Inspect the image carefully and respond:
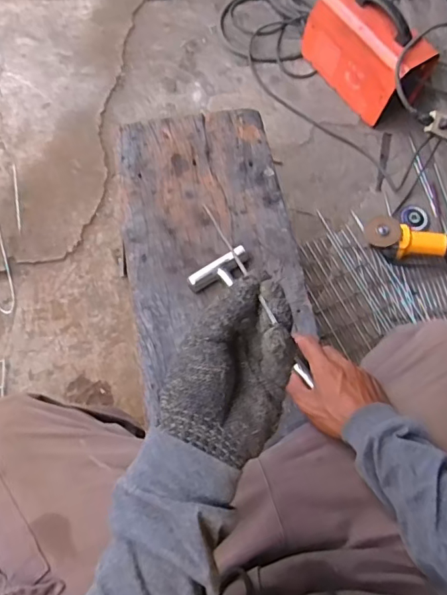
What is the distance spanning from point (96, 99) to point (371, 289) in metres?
0.897

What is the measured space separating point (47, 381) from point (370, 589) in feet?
2.559

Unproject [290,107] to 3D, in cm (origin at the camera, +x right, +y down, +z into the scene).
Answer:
(18.7, -53.4, 127.9)

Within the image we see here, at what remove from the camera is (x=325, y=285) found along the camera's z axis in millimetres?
1096

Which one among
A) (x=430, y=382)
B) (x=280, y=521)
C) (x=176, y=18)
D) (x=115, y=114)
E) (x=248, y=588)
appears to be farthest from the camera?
(x=176, y=18)

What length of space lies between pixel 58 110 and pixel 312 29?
0.735 meters

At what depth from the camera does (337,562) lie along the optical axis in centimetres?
42.5

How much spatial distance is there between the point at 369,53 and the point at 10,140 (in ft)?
3.134

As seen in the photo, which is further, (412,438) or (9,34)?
(9,34)

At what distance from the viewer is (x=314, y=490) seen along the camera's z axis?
48.7cm

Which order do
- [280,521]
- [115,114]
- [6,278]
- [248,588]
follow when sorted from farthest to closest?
[115,114] → [6,278] → [280,521] → [248,588]

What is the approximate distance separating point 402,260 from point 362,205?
178 millimetres

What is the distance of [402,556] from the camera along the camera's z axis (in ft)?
1.433

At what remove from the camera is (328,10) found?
1.167 metres

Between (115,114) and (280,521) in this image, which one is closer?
(280,521)

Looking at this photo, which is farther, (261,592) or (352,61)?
(352,61)

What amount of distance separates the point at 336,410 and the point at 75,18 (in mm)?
1440

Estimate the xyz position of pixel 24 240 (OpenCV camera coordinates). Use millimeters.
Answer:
(-483, -139, 1119)

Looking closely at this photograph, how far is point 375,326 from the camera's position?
1059mm

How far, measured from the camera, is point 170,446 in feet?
0.989

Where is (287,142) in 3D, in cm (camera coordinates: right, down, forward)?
(17.3, -42.0, 123.2)

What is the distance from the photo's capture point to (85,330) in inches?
41.28

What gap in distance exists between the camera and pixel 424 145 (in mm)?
1237
